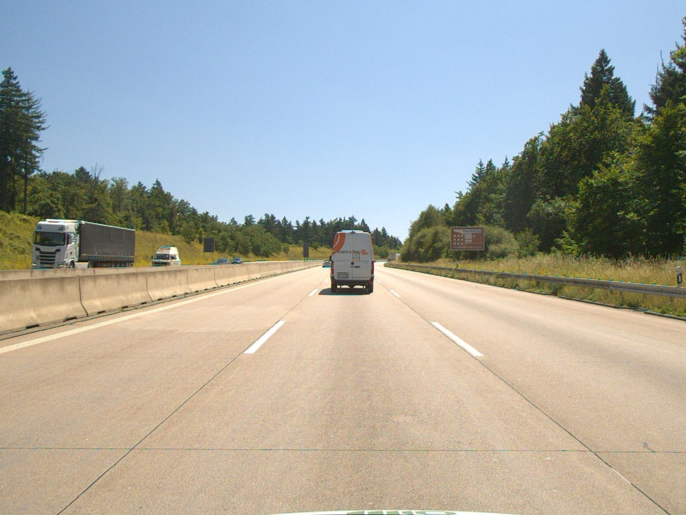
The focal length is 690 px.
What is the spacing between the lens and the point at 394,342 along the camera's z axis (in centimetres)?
1244

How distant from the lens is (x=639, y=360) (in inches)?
405

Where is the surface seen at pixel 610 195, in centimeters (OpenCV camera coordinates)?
(2056, -451, 5249)

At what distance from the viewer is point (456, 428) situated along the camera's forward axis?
6.19 meters

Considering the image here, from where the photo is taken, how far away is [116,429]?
240 inches

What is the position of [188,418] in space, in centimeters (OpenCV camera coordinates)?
(-145, 144, 655)

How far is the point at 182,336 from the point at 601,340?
792cm

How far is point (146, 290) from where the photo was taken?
23.5 meters

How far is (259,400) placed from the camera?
737 centimetres

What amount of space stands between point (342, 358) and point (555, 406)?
3.99 meters

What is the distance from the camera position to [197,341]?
1251 cm

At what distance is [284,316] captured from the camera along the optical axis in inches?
702

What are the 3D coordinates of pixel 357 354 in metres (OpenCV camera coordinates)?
(0.22, 1.45, 10.89)

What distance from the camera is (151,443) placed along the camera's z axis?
5.68 metres

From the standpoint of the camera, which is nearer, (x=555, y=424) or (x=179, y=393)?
(x=555, y=424)

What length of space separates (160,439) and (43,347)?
6724 millimetres

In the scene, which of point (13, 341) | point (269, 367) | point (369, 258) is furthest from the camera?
point (369, 258)

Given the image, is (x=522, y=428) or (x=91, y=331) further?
(x=91, y=331)

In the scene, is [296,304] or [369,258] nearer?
[296,304]

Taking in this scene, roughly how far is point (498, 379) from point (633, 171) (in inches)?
2279

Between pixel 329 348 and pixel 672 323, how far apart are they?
933 centimetres

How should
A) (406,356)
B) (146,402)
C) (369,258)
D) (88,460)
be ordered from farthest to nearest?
(369,258), (406,356), (146,402), (88,460)

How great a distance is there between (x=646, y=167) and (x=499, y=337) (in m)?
44.8
